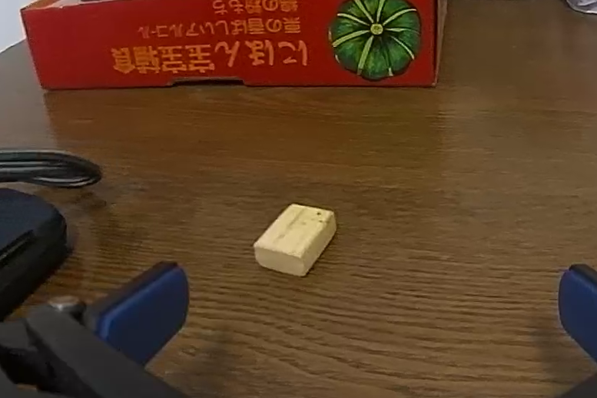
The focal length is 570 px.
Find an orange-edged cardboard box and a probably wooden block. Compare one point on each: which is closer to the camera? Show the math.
Orange-edged cardboard box: pixel (372, 7), depth ≈ 34.9 cm
Probably wooden block: pixel (290, 246), depth ≈ 21.6 cm
Compare the depths: 21.6 < 34.9
Answer: probably wooden block
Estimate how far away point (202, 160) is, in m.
0.30
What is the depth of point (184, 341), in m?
0.19
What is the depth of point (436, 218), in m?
0.25
